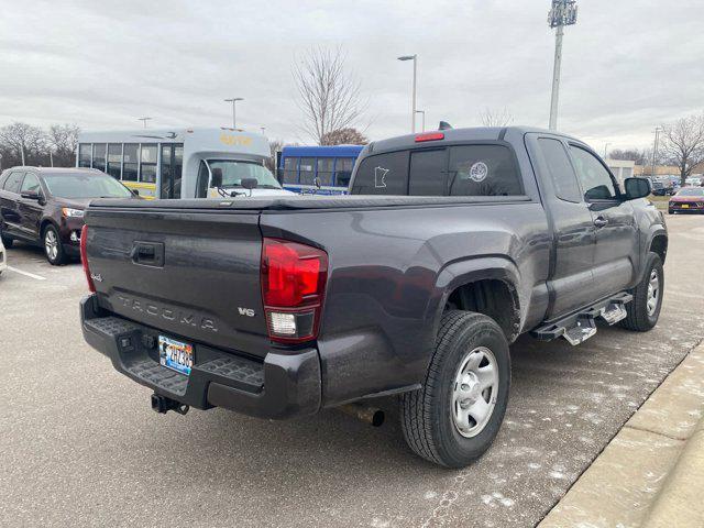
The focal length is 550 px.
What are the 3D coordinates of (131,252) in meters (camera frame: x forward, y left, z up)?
(2.96, 1.19, 0.06)

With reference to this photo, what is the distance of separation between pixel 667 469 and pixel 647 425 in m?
0.56

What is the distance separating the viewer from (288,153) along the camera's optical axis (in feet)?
74.1

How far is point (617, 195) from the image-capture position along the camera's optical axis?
192 inches

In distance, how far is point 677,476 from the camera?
276cm

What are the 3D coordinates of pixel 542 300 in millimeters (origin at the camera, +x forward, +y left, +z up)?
(3711, -1287, -248)

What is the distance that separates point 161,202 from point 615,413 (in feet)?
10.5

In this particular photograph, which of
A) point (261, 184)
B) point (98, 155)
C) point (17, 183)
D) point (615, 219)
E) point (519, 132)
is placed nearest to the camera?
point (519, 132)

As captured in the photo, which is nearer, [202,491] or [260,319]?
[260,319]

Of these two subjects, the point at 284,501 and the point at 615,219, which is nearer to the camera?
the point at 284,501

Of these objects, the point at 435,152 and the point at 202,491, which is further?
the point at 435,152

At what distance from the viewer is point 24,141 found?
7650 cm

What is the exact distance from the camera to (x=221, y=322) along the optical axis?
2539 mm

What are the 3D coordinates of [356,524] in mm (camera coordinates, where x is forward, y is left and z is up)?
(2537, -23, -1199)

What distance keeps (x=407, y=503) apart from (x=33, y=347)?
13.4 ft

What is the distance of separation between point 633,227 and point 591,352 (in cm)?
122

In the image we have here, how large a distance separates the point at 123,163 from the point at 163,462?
1465cm

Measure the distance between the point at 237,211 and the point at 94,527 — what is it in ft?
5.23

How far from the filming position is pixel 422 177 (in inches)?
173

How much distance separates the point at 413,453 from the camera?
319cm

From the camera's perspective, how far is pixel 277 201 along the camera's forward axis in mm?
2260

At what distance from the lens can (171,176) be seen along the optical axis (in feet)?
47.5

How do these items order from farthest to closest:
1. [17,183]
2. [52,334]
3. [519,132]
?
[17,183], [52,334], [519,132]
